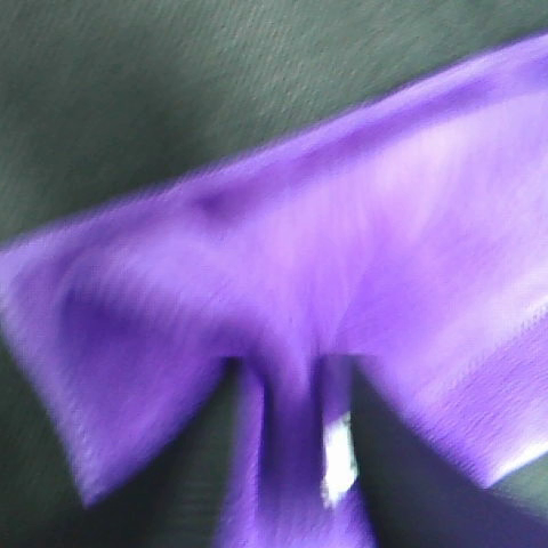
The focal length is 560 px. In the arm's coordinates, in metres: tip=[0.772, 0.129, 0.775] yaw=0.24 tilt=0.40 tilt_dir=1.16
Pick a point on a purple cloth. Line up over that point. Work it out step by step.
Purple cloth: at (407, 263)
Spot straight below the gripper: (251, 352)
Offset right in the picture ≈ 0.049 m
Offset up in the picture ≈ 0.025 m
Picture right, in the arm's axes = (cos(yaw), sin(yaw)) = (cos(0.24), sin(0.24)) = (0.971, 0.238)
Picture up, in the arm's axes = (-sin(yaw), cos(yaw)) = (-0.238, 0.971)
Move = offset right × picture right + offset up × picture up = 0.049 × (0.971, 0.238) + 0.025 × (-0.238, 0.971) = (0.042, 0.036) m
Goal = tip + move = (0.772, 0.129) + (0.042, 0.036) = (0.814, 0.165) m
Distance to move = √(0.042² + 0.036²) = 0.055 m
Lined up already (within 0.02 m)? 0.055 ≥ 0.02, so no
